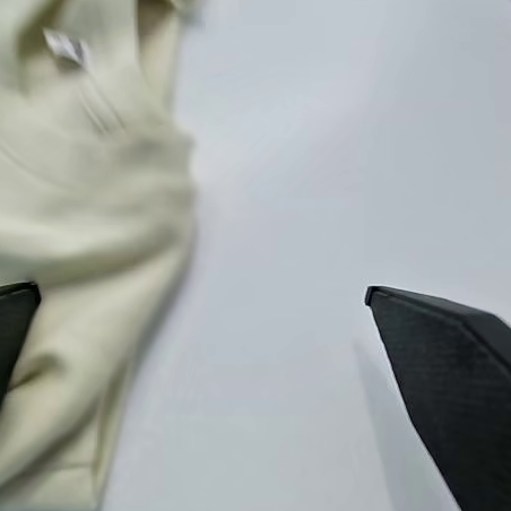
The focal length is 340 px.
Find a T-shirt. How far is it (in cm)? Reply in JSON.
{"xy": [16, 150], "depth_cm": 10.7}
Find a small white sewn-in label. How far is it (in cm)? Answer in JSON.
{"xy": [66, 48], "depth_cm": 12.8}
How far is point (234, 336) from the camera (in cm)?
10.6
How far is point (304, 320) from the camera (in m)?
0.112
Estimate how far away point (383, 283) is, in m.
0.123
